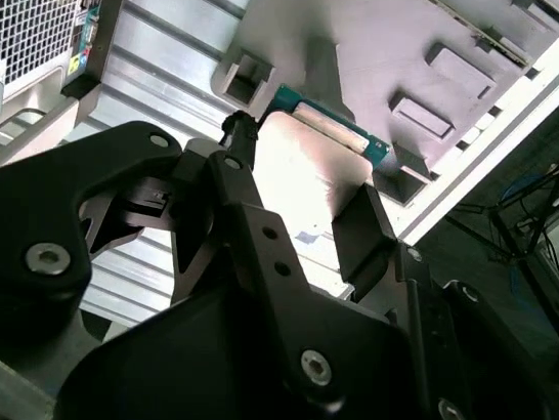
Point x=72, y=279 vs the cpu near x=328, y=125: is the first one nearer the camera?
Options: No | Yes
Yes
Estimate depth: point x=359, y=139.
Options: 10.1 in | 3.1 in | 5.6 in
5.6 in
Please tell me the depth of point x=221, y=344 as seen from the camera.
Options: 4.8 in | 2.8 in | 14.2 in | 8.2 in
2.8 in
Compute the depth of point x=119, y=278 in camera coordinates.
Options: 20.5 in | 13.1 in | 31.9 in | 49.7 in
20.5 in
